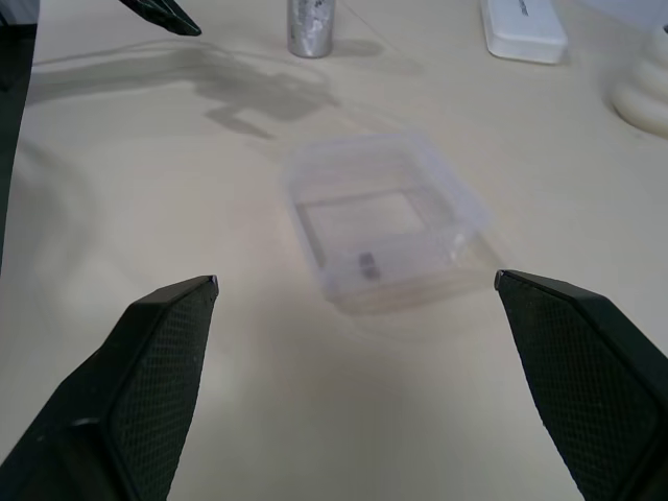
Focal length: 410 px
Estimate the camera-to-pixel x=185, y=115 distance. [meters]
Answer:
Relative to the camera, pixel x=185, y=115 sits at a depth of 0.367 meters.
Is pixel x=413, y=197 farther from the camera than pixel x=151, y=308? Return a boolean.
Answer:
True
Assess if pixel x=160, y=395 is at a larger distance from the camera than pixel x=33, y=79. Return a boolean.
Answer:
False
